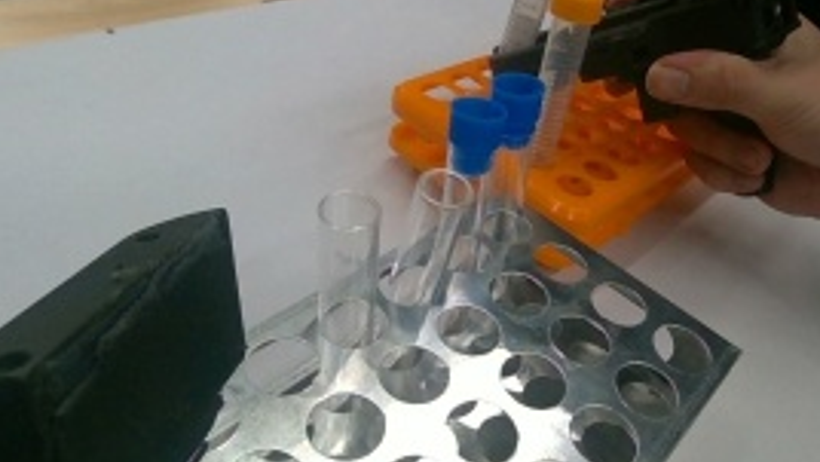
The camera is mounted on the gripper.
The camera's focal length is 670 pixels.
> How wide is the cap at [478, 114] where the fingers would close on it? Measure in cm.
1.4 centimetres
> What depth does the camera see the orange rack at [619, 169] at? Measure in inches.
12.7 inches
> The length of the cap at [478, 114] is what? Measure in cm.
2.1 centimetres
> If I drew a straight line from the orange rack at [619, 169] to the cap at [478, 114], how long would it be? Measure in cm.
14.7 centimetres
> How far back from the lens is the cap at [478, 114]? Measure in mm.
192 millimetres
